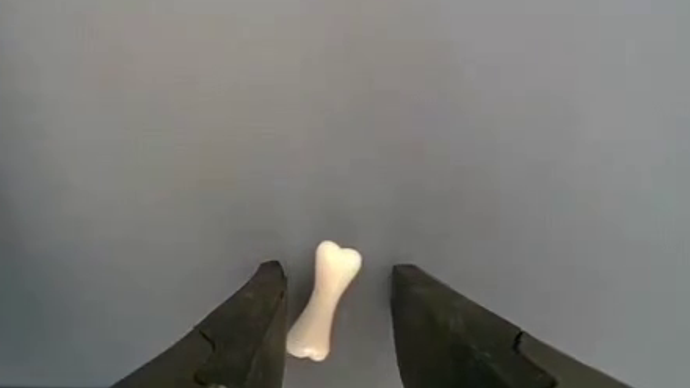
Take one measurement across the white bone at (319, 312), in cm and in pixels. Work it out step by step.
True span ≈ 2.5 cm
Edges: (303, 359), (342, 247)
Span in the image = √((342 - 303)² + (359 - 247)²) = 119 px
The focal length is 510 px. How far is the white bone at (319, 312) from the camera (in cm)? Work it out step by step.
Depth = focal length · true span / span in the image = 510 · 2.5 / 119 = 10.7 cm
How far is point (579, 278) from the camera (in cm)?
10.6
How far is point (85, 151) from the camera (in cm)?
11.1
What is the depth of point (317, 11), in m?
0.10
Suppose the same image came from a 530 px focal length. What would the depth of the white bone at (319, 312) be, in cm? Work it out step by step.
Depth = focal length · true span / span in the image = 530 · 2.5 / 119 = 11.1 cm
